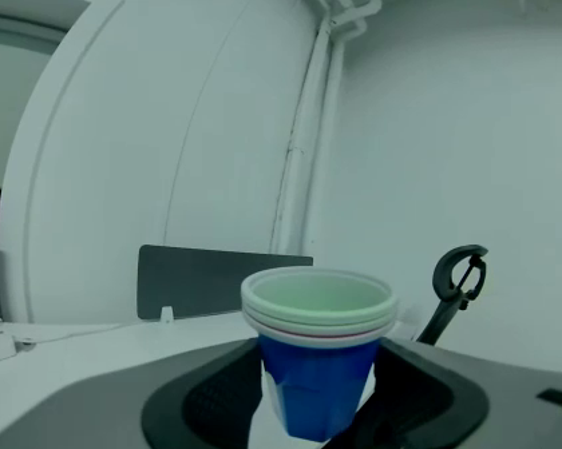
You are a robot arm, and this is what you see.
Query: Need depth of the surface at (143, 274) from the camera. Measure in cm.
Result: 56.4 cm.
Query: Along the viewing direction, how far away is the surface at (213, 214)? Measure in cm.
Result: 83.7 cm.
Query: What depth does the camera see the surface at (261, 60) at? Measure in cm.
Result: 91.0 cm.
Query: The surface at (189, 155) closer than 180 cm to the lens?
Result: Yep.
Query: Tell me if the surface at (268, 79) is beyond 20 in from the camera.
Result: Yep.
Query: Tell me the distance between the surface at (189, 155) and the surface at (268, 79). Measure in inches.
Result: 23.2 in.
